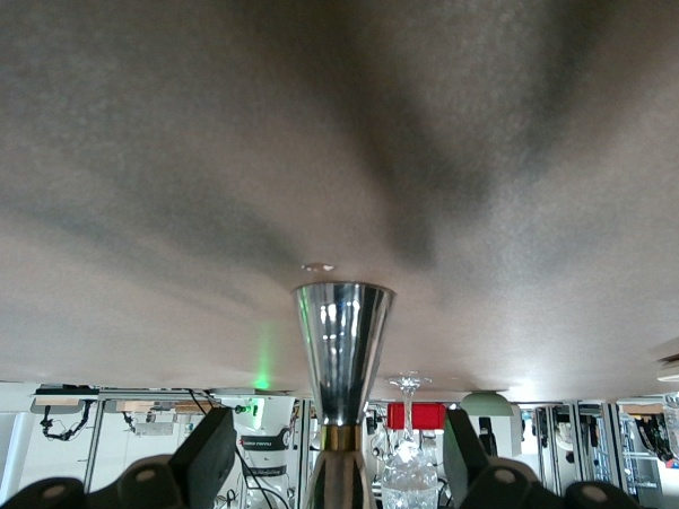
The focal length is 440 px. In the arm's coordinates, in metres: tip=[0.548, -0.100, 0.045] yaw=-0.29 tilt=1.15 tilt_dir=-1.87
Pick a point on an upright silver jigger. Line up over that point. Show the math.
Upright silver jigger: pixel (342, 338)
Going straight down, the gripper lands at: (339, 302)
Offset right in the image ≈ 0.002 m
Offset up in the image ≈ 0.020 m, ignoring height (the point only appears below the landing spot because of the viewpoint)
Image right, in the arm's axes = (cos(yaw), sin(yaw)) = (cos(-0.29), sin(-0.29)) = (0.958, -0.286)
Image up, in the arm's axes = (-sin(yaw), cos(yaw)) = (0.286, 0.958)
Move = offset right * image right + offset up * image up = 0.002 * (0.958, -0.286) + 0.020 * (0.286, 0.958) = (0.008, 0.019) m
Target = tip + move = (0.548, -0.100) + (0.008, 0.019) = (0.556, -0.081) m
Length of the move = sqrt(0.008^2 + 0.019^2) = 0.021 m
Already lined up (within 0.02 m)? 0.021 >= 0.02, so no
